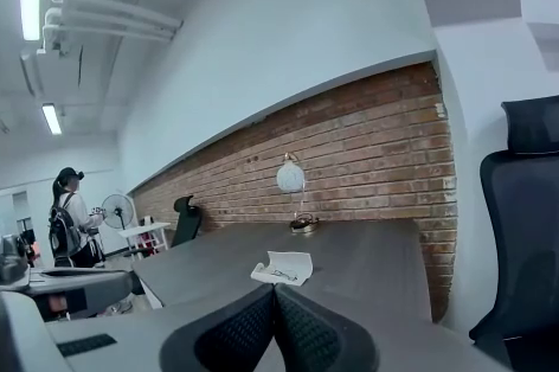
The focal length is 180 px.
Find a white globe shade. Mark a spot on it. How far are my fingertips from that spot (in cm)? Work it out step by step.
Where the fingertips would meet: pixel (266, 286), depth ≈ 10.7 cm
White globe shade: pixel (290, 177), depth ≈ 80.4 cm
Forward = object depth - fingertip depth = 80.4 - 10.7 = 69.7 cm
Right of the fingertips ≈ 6.8 cm
Down from the fingertips ≈ -17.0 cm
Straight-line distance = √(forward² + right² + down²) = √(69.7² + 6.8² + (-17.0)²) = 72.1 cm
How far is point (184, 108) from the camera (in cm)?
136.9
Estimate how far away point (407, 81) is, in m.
0.593
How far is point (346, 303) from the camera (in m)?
0.341
